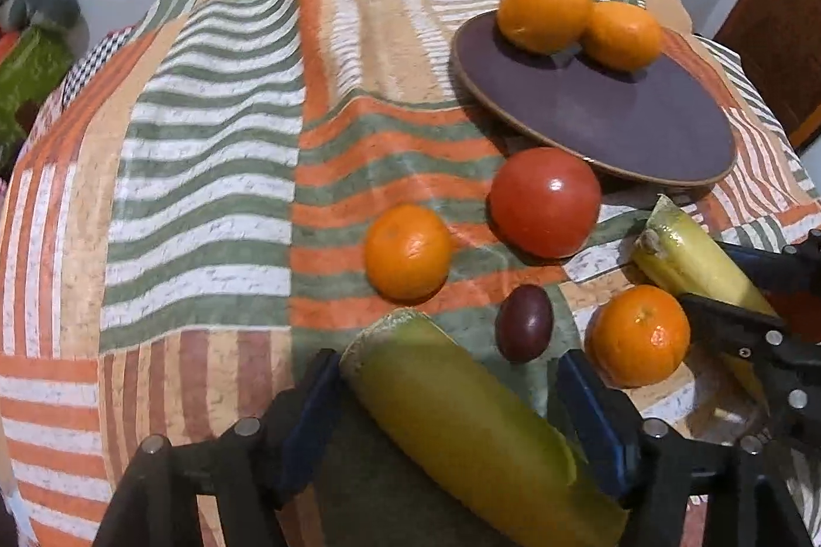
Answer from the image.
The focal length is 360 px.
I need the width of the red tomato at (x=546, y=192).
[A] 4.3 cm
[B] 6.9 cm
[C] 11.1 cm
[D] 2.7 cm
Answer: A
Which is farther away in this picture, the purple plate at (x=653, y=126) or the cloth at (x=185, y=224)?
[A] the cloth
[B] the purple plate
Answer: B
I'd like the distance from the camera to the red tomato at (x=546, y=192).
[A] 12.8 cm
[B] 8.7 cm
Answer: A
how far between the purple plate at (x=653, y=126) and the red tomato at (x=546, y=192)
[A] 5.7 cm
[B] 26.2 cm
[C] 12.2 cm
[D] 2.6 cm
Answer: C
